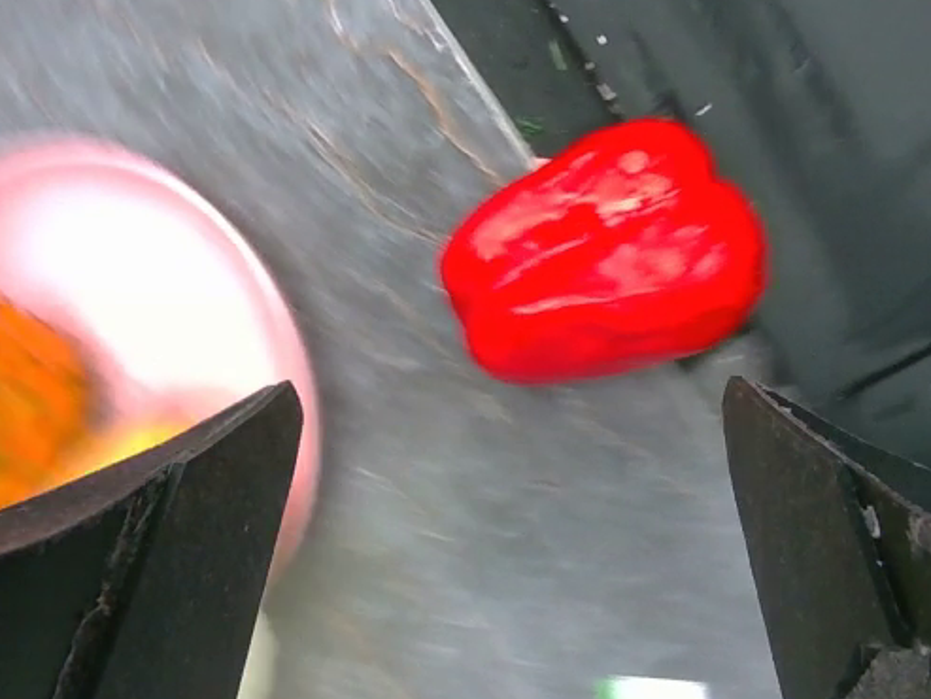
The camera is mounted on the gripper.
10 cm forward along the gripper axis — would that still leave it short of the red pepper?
No.
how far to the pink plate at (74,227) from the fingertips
24.7 cm.
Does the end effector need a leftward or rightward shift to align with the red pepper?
Right.
